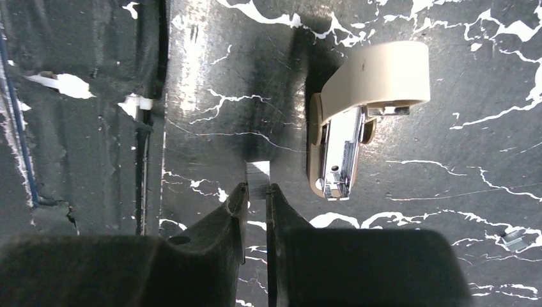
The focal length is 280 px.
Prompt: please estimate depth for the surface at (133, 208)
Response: about 0.183 metres

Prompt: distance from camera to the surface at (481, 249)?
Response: about 0.205 metres

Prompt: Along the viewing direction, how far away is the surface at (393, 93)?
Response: about 0.072 metres

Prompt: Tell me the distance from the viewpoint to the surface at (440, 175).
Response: about 0.171 metres

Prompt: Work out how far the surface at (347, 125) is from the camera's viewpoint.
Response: about 0.127 metres

